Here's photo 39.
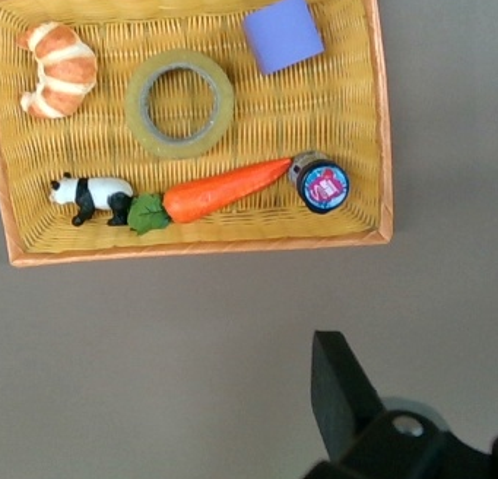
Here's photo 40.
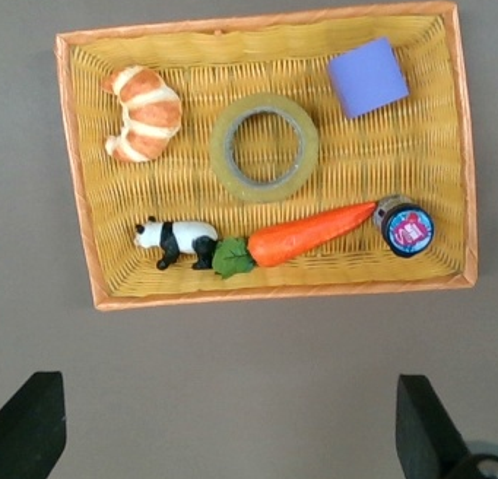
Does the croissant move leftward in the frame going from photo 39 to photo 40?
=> No
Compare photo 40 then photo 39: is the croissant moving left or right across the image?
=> Left
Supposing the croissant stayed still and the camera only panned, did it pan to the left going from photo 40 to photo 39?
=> No
